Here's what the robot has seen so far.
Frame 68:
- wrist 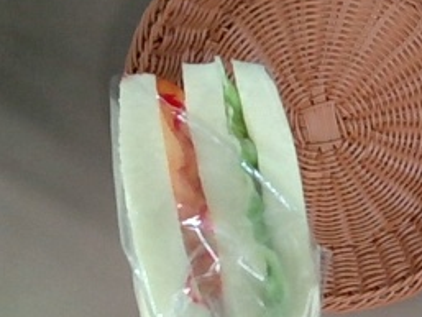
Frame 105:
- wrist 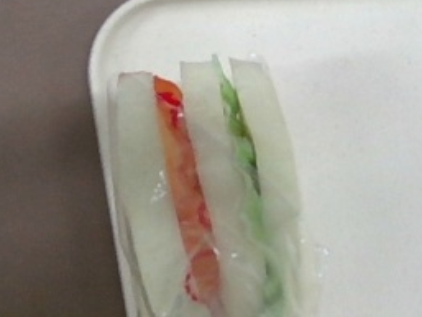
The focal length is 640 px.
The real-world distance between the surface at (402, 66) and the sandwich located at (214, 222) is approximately 6 inches.
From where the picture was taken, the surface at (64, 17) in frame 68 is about 21 inches away.
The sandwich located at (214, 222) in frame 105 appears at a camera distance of 6 inches.
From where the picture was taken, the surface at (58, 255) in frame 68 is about 25 inches away.
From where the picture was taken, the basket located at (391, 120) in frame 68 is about 19 inches away.
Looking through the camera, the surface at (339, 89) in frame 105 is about 11 inches away.
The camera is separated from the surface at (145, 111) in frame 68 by 6 inches.
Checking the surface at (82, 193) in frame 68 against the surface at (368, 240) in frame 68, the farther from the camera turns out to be the surface at (82, 193) in frame 68.
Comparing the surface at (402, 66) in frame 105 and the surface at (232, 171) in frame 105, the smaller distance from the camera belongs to the surface at (232, 171) in frame 105.
